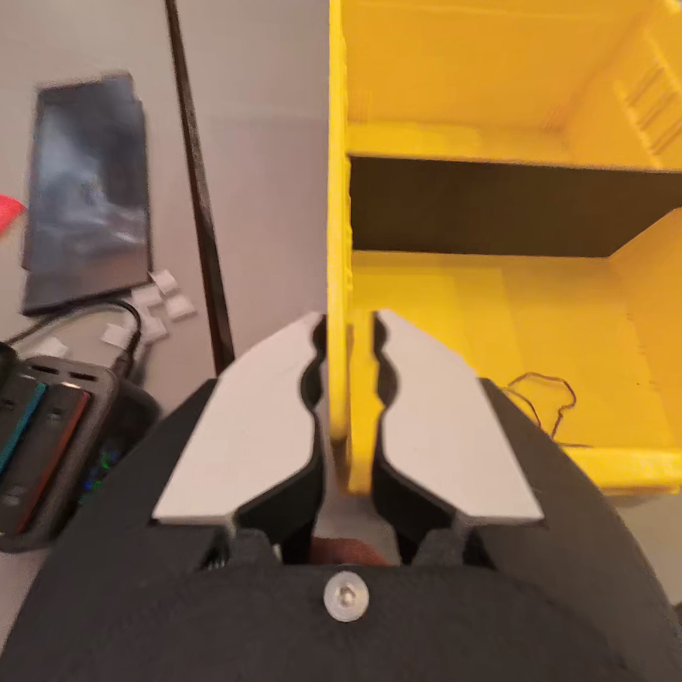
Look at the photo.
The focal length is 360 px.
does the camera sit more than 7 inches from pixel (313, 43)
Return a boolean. true
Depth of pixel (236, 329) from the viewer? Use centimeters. 21.9
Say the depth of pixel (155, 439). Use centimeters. 7.7
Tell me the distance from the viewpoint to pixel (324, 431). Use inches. 7.7
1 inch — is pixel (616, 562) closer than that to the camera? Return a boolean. false
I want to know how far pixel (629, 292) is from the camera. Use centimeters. 23.3
